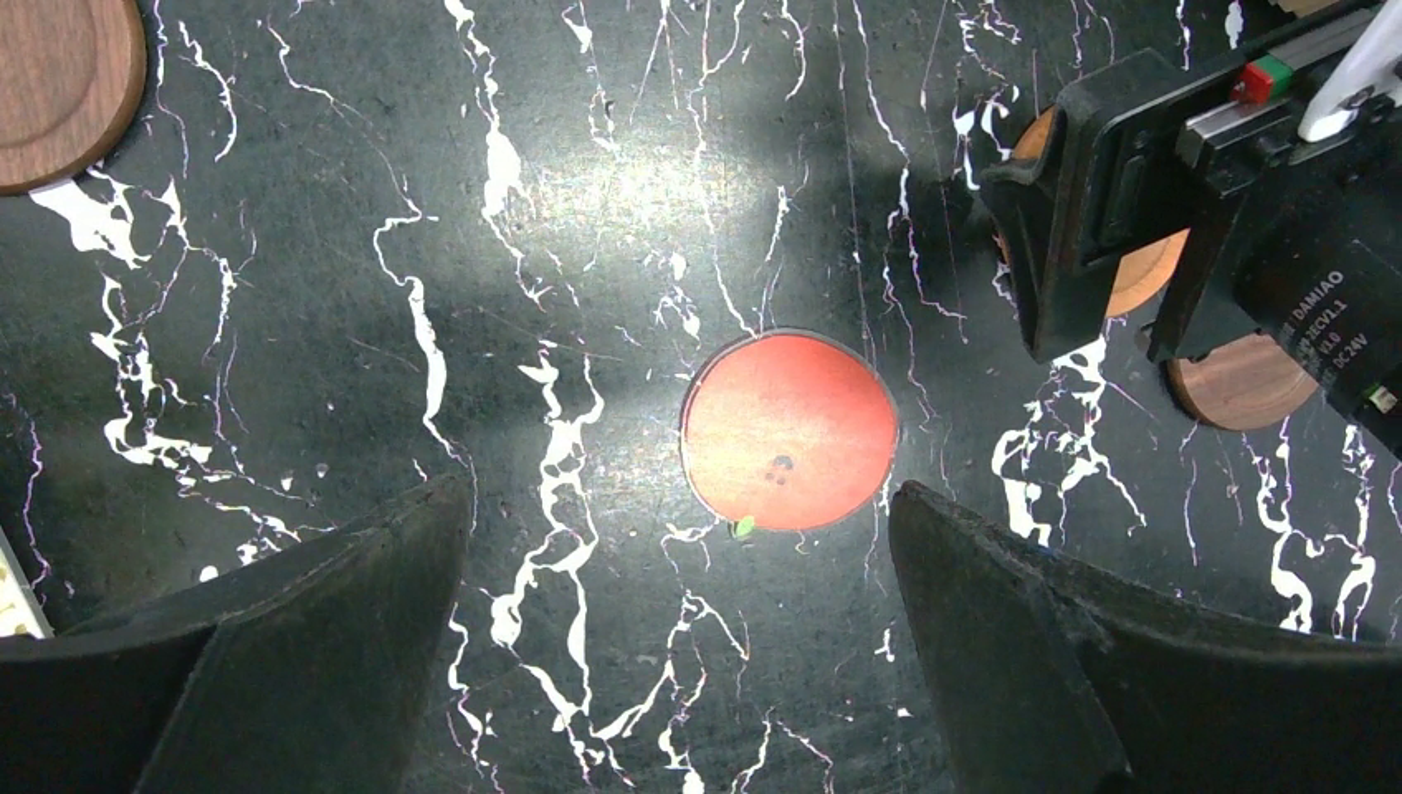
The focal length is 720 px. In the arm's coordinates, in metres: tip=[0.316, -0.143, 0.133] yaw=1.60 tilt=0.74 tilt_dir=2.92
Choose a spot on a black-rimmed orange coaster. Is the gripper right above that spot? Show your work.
Black-rimmed orange coaster: pixel (786, 412)
Spot straight below the gripper: (607, 400)
Error right in the picture ~ 0.069 m
Error up in the picture ~ -0.007 m
Picture right, in the arm's axes = (cos(yaw), sin(yaw)) = (cos(1.60), sin(1.60)) = (-0.029, 1.000)
Picture up, in the arm's axes = (-sin(yaw), cos(yaw)) = (-1.000, -0.029)
Move = error right * picture right + error up * picture up = 0.069 * (-0.029, 1.000) + (-0.007) * (-1.000, -0.029) = (0.005, 0.069) m
Goal = tip + move = (0.316, -0.143) + (0.005, 0.069) = (0.321, -0.074) m
Distance to move = sqrt(0.005**2 + 0.069**2) = 0.069 m
Lined up (within 0.02 m)? 0.069 >= 0.02, so no
